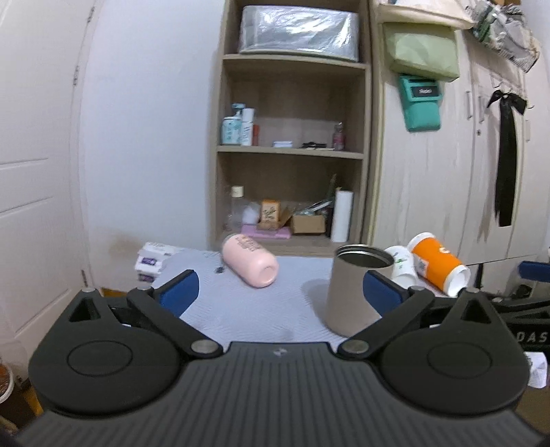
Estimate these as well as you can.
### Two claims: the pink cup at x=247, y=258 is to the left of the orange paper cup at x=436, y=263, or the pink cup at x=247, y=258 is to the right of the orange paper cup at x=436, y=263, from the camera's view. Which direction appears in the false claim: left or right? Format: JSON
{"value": "right"}

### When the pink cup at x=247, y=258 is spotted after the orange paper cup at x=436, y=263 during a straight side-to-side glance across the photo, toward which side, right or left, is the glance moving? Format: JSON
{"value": "left"}

